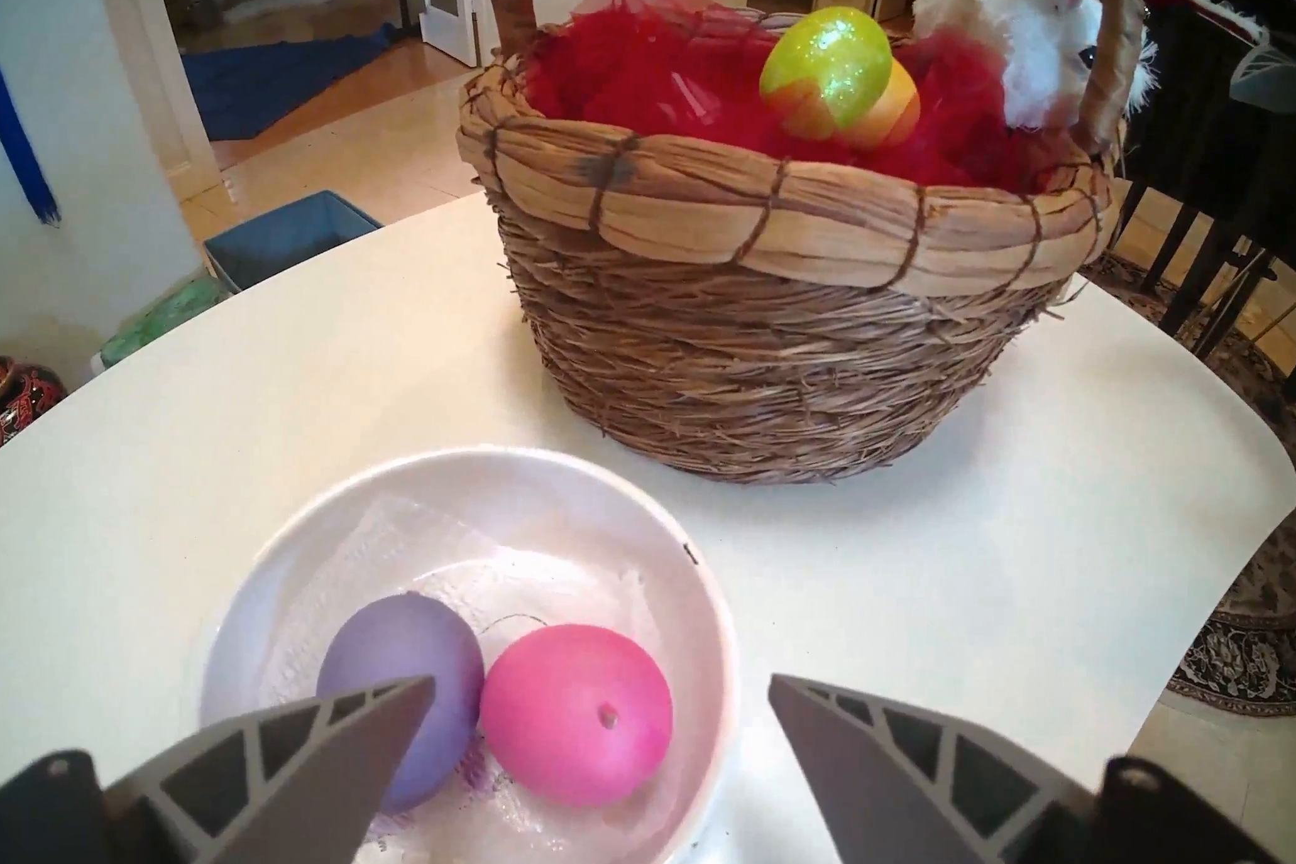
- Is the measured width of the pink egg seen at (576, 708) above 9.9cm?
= Nope
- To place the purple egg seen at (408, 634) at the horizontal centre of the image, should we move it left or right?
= right
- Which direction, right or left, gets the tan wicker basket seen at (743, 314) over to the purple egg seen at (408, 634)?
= left
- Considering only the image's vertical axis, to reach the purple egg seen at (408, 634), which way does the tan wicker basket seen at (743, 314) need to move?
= down
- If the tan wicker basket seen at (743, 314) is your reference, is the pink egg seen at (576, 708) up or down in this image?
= down
